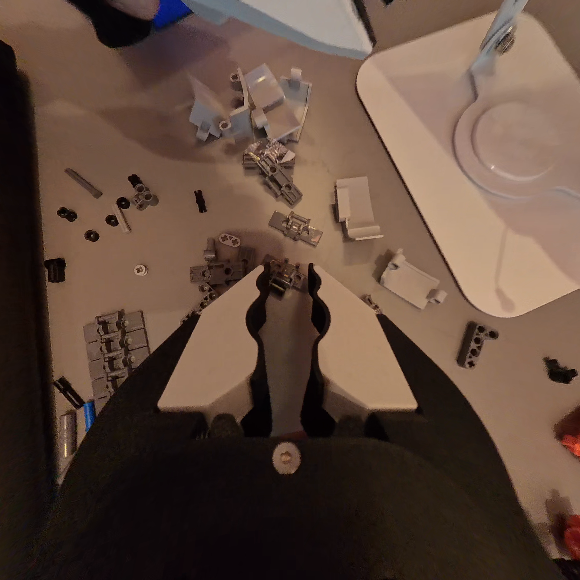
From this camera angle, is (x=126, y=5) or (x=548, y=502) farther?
(x=548, y=502)

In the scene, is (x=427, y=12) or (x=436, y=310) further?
(x=427, y=12)

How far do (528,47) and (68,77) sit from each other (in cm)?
36.9

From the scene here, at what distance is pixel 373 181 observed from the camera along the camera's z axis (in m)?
0.184

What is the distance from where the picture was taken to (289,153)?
6.82 inches

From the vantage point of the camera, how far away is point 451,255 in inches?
6.82

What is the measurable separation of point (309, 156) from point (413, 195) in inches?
3.26

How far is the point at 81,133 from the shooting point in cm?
18.5

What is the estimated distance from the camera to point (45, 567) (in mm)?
39

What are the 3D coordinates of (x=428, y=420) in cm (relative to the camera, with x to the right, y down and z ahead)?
(3.4, 3.2, 6.0)

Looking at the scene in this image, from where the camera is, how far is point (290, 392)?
0.161 m

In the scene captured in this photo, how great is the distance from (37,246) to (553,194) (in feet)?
1.214

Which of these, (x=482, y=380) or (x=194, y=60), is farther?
(x=194, y=60)

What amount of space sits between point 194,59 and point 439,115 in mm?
200

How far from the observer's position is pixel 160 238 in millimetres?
175

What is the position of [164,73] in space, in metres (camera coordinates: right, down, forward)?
(-0.100, -0.172, 0.195)

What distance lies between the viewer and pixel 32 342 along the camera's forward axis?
0.152 m

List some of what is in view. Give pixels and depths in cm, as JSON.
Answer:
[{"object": "grey track link", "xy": [283, 278], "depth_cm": 16.8}]
